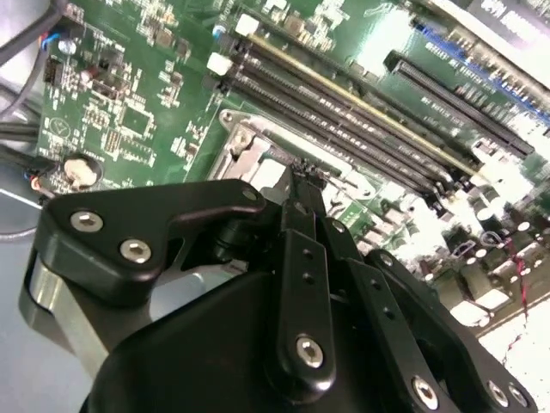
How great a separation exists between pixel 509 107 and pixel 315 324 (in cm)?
16.9

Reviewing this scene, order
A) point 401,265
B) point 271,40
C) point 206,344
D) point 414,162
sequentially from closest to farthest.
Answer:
point 206,344 < point 401,265 < point 271,40 < point 414,162

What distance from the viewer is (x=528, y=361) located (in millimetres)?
193

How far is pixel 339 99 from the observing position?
0.570 ft

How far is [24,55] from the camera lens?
191 millimetres

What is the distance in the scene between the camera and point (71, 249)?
0.066 meters

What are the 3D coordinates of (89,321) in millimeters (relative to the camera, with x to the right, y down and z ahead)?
(-35, 22, 65)

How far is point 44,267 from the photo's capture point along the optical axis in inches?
2.76

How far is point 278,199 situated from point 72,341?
0.084m

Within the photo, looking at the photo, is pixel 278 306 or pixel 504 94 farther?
pixel 504 94

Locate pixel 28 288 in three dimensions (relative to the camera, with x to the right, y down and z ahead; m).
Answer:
(-0.056, 0.019, 0.077)

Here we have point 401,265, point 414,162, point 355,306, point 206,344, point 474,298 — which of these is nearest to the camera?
point 206,344

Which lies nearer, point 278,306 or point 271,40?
point 278,306

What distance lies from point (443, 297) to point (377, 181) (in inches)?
3.97

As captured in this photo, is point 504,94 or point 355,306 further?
point 504,94

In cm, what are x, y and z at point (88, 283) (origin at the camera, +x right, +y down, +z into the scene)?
(-3.7, 1.6, 6.8)

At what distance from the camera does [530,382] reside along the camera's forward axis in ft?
0.619

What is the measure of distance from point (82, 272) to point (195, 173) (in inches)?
5.83

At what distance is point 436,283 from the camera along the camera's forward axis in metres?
0.246

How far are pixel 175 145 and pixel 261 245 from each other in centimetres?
11.4

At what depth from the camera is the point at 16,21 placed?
0.180 meters

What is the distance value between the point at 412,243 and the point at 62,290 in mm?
208

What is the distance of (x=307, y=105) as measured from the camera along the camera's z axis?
0.584ft
